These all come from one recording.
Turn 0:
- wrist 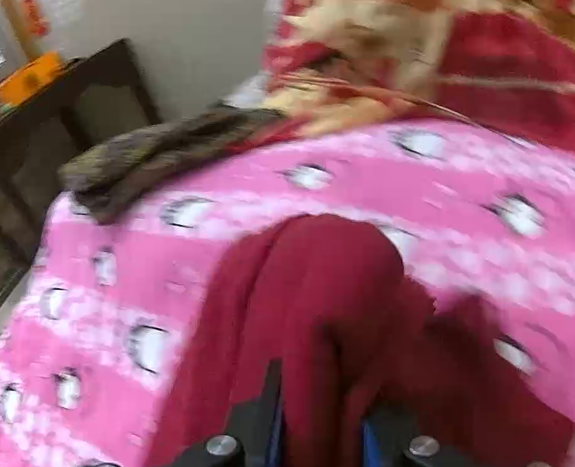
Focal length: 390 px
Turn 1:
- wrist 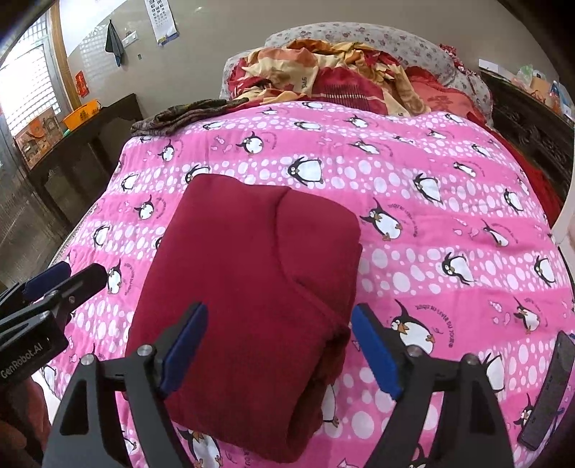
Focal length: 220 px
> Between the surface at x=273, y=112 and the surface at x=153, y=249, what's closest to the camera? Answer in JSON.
{"result": "surface at x=153, y=249"}
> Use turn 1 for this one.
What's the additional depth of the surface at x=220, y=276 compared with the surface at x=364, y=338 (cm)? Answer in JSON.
{"result_cm": 6.8}
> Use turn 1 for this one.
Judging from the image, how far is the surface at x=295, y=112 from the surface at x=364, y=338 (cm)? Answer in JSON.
{"result_cm": 47.2}
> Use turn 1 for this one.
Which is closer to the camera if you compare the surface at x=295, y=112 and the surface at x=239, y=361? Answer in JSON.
{"result": "surface at x=239, y=361"}
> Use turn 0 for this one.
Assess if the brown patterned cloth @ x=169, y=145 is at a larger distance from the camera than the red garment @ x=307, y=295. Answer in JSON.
{"result": true}
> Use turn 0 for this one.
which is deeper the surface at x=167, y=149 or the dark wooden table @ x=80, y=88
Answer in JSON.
{"result": "dark wooden table @ x=80, y=88"}
